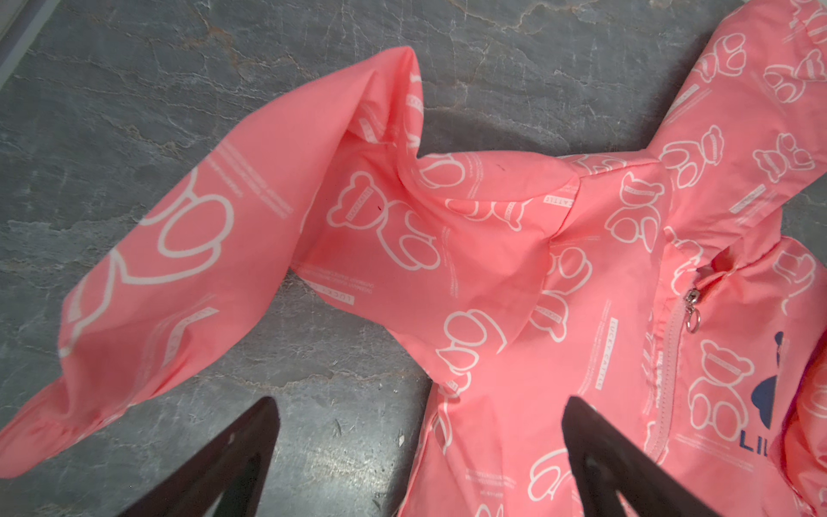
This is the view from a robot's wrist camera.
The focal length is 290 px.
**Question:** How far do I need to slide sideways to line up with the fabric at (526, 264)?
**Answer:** The lateral shift required before the jaws line up with the fabric at (526, 264) is 78 mm right.

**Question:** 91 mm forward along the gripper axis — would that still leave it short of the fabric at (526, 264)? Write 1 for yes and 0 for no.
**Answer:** 1

